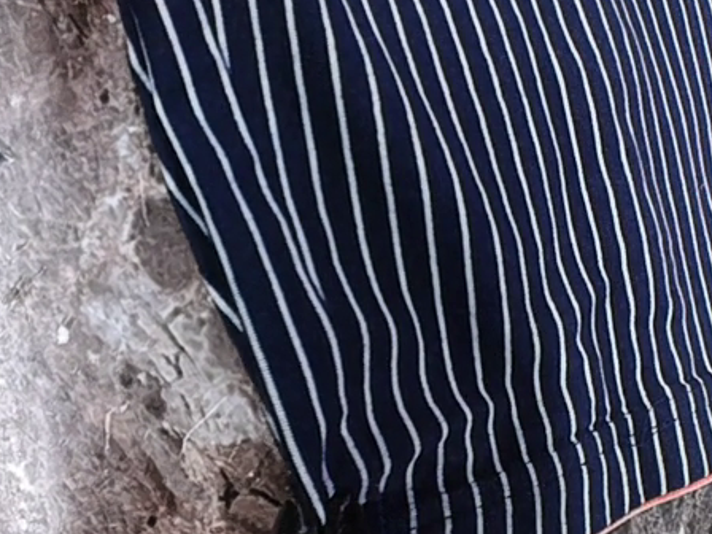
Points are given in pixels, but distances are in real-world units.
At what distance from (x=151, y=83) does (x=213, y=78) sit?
1.1 cm

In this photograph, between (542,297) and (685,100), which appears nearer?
(542,297)

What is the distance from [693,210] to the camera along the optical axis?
129mm

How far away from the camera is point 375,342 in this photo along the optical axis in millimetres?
100

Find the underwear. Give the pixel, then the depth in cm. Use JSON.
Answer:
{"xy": [488, 205], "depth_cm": 10.7}

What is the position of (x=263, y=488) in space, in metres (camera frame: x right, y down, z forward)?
(-0.017, 0.042, 0.096)

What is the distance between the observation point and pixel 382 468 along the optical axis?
10.0 cm

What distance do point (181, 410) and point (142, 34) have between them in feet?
0.229

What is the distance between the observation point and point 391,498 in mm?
100

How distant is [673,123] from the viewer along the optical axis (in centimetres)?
12.8

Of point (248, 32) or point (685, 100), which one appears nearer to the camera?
point (248, 32)

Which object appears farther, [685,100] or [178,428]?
[685,100]

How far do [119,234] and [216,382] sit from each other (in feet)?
0.104

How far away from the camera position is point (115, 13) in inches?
3.51

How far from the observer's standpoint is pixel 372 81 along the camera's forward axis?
0.099 metres

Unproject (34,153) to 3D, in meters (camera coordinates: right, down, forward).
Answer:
(-0.057, -0.021, 0.084)

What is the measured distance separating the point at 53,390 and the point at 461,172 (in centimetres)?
8.7

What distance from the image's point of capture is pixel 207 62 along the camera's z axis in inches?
3.59
